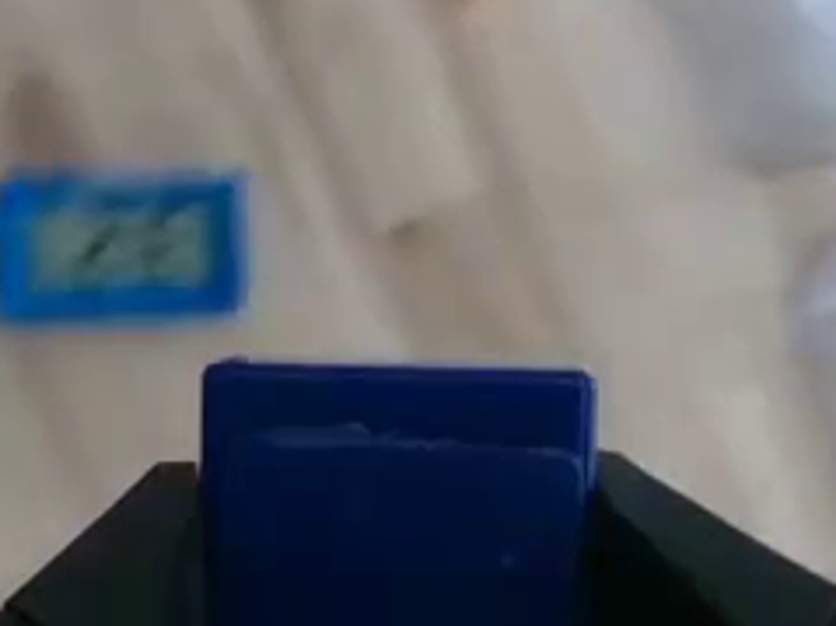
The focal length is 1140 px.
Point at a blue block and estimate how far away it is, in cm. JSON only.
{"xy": [117, 250], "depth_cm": 27.8}
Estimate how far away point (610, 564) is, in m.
0.088
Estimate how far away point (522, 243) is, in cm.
32.7
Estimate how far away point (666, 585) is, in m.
0.079
